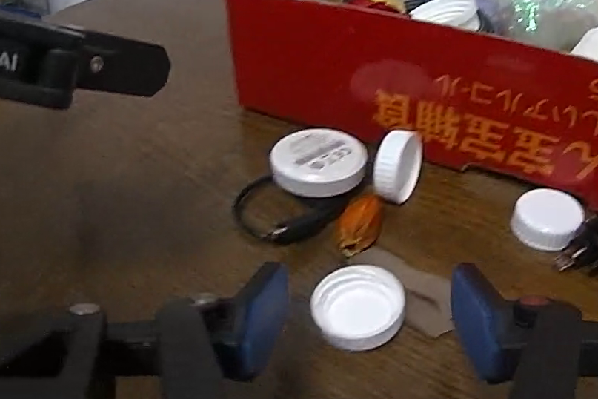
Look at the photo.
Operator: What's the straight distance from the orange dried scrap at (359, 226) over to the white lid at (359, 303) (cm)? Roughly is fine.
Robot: 4 centimeters
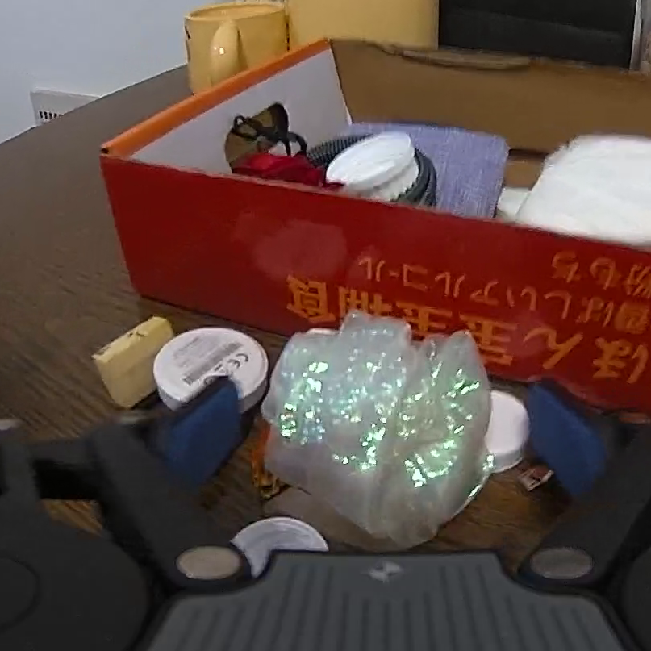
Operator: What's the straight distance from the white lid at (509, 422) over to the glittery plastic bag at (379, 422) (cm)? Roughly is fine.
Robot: 6 centimeters
